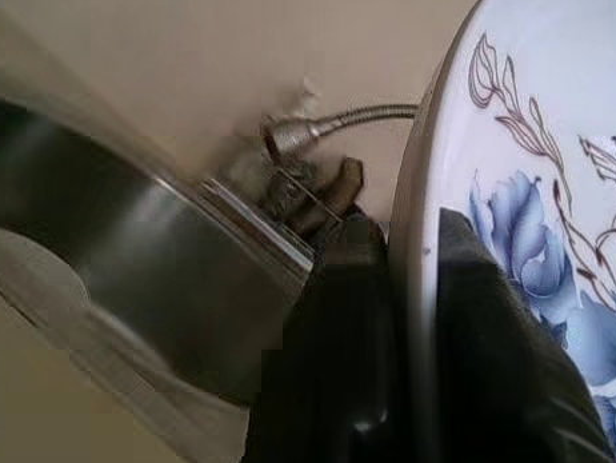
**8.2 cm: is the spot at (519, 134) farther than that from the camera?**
yes

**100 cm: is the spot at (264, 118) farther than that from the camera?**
no

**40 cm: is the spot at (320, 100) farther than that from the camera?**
yes

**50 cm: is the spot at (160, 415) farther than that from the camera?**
no

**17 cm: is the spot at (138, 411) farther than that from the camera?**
yes

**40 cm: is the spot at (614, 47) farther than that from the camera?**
no

